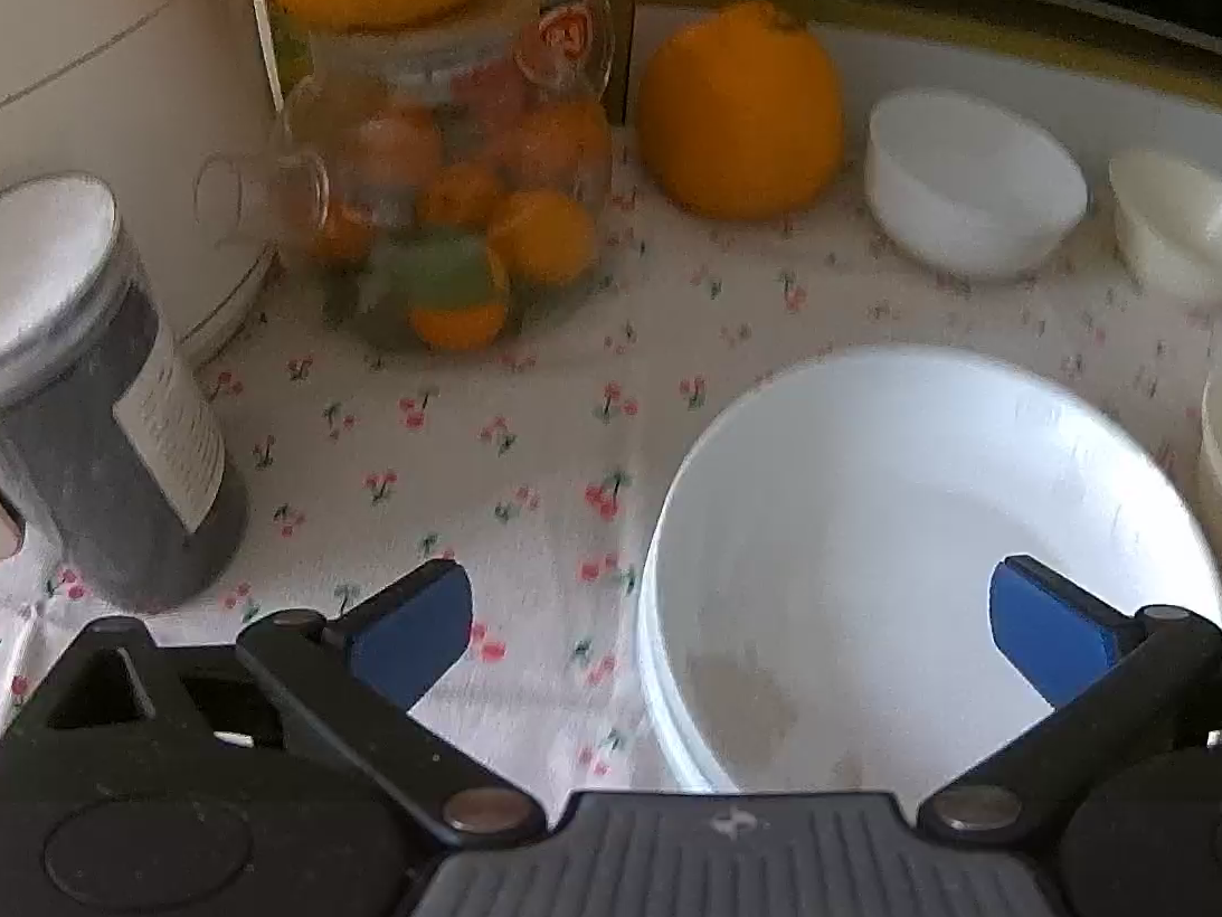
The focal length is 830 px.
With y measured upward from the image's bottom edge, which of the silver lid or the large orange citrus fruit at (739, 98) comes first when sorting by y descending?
the large orange citrus fruit
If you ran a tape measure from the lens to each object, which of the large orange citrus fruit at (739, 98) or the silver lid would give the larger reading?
the large orange citrus fruit
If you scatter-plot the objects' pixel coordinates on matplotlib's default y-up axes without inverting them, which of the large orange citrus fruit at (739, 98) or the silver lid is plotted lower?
the large orange citrus fruit
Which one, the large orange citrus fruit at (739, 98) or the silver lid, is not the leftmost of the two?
the large orange citrus fruit
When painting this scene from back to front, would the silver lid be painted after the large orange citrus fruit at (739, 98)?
yes
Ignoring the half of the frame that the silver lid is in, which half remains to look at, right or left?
right
